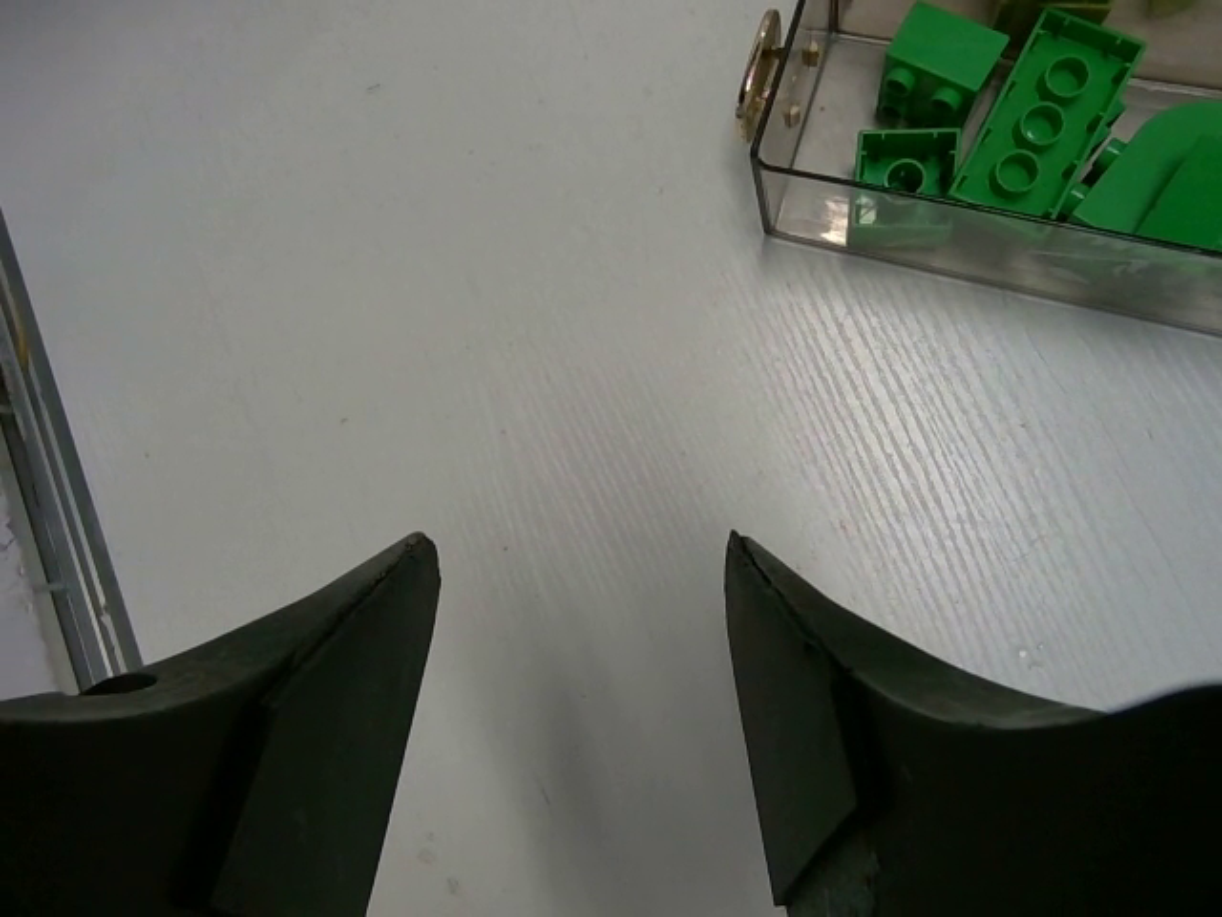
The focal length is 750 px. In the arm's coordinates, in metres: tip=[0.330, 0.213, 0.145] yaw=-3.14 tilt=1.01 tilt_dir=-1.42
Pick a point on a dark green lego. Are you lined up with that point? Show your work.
Dark green lego: pixel (898, 161)
Going straight down, the gripper lands at: (674, 552)
Error right in the image ≈ 0.078 m
Error up in the image ≈ 0.129 m
Image right, in the arm's axes = (cos(yaw), sin(yaw)) = (cos(-3.14), sin(-3.14)) = (-1.000, -0.002)
Image up, in the arm's axes = (-sin(yaw), cos(yaw)) = (0.002, -1.000)
Move = error right · image right + error up · image up = 0.078 · (-1.000, -0.002) + 0.129 · (0.002, -1.000) = (-0.078, -0.129) m
Target = tip + move = (0.330, 0.213) + (-0.078, -0.129) = (0.252, 0.084) m
Distance to move = √((-0.078)² + (-0.129)²) = 0.151 m
Lined up (within 0.02 m)? 0.151 ≥ 0.02, so no
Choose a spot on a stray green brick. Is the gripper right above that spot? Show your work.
Stray green brick: pixel (944, 56)
Going straight down, the gripper lands at: (674, 552)
Error right in the image ≈ 0.091 m
Error up in the image ≈ 0.155 m
Image right, in the arm's axes = (cos(yaw), sin(yaw)) = (cos(-3.14), sin(-3.14)) = (-1.000, -0.002)
Image up, in the arm's axes = (-sin(yaw), cos(yaw)) = (0.002, -1.000)
Move = error right · image right + error up · image up = 0.091 · (-1.000, -0.002) + 0.155 · (0.002, -1.000) = (-0.091, -0.155) m
Target = tip + move = (0.330, 0.213) + (-0.091, -0.155) = (0.239, 0.058) m
Distance to move = √((-0.091)² + (-0.155)²) = 0.180 m
Lined up (within 0.02 m)? 0.180 ≥ 0.02, so no
